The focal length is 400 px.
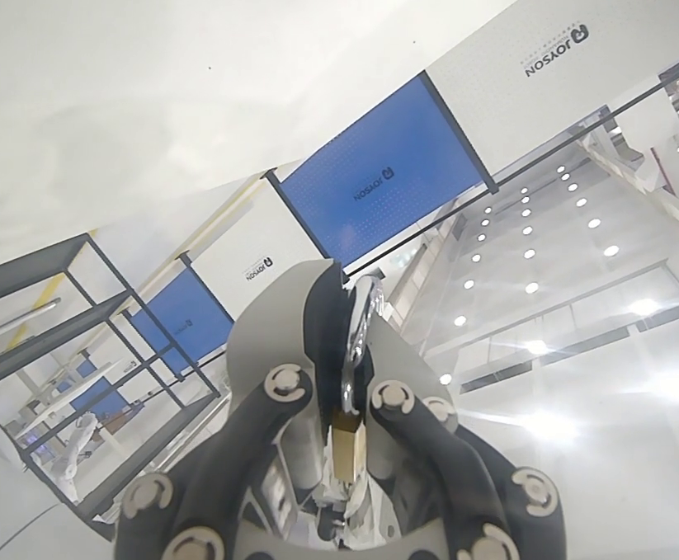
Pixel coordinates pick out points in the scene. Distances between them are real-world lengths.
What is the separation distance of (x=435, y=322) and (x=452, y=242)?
197.5cm

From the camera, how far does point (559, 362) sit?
494.9 centimetres

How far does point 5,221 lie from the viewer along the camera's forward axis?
20.3 cm

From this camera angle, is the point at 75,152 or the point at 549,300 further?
the point at 549,300

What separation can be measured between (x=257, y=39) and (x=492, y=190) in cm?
291.3

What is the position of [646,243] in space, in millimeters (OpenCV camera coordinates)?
(4433, -534, 5428)

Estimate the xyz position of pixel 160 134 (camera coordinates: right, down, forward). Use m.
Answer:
(-0.097, -0.079, 0.219)

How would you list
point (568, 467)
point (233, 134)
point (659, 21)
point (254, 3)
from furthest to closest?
point (568, 467), point (659, 21), point (233, 134), point (254, 3)

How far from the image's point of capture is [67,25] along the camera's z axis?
112 millimetres

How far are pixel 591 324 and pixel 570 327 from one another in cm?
27.9

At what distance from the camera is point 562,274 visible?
6093 mm

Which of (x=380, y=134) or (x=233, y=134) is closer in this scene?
(x=233, y=134)

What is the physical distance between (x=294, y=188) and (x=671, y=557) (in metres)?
4.543

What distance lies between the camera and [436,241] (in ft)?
26.776

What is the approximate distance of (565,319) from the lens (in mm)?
5473

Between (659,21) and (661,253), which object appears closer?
(659,21)

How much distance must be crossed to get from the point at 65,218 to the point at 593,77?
2.943 m

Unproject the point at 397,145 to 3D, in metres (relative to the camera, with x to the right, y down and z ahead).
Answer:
(0.432, -1.001, 2.974)

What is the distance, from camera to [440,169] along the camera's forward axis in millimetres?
2925

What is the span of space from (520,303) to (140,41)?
270.53 inches

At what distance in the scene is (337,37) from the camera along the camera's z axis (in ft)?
0.788

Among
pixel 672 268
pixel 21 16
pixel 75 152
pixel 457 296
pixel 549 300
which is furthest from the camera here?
pixel 457 296

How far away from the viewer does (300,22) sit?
0.195 metres
